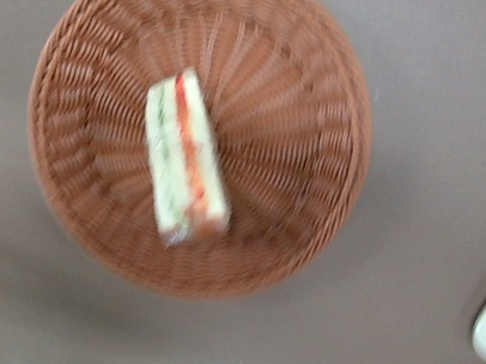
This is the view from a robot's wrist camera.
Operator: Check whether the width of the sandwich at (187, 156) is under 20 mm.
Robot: no
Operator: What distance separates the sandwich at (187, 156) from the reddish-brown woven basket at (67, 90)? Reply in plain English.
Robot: It comes to 139 mm.
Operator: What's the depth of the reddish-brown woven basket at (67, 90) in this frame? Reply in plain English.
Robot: Its depth is about 412 mm.
